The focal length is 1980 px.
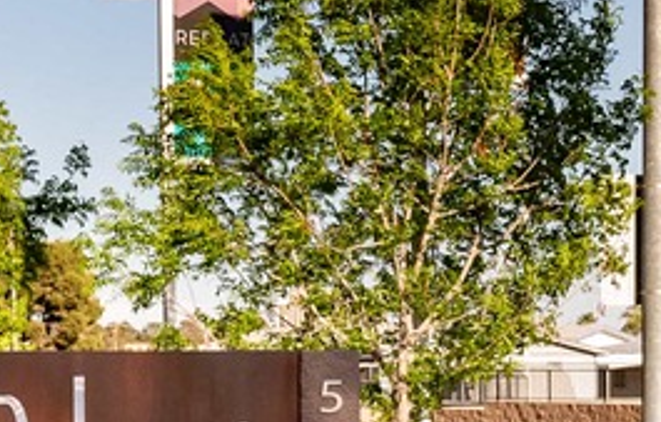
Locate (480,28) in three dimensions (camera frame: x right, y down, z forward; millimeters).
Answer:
(1234, -1501, 16345)

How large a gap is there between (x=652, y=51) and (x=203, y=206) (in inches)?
222

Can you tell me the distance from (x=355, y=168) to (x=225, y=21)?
9.60ft

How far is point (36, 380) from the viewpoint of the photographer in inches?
379

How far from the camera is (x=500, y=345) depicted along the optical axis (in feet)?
52.7

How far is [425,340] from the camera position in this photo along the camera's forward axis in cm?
1625

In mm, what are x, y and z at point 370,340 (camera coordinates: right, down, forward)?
(327, 1062, 16267)

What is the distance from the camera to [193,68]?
17153 mm

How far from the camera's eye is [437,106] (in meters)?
16.1

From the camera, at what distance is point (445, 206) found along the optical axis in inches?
643

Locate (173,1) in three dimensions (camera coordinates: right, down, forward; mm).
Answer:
(-1519, -2026, 19158)

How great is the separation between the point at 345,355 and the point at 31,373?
318cm

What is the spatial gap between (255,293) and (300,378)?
4.45 m

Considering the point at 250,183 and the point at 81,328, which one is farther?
the point at 81,328

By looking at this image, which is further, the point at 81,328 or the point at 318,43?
the point at 81,328

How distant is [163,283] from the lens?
16.7m

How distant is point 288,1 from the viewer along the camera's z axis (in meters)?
16.7

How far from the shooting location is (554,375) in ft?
208

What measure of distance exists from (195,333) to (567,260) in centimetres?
353

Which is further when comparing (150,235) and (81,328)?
(81,328)

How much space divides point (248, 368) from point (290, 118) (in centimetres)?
463
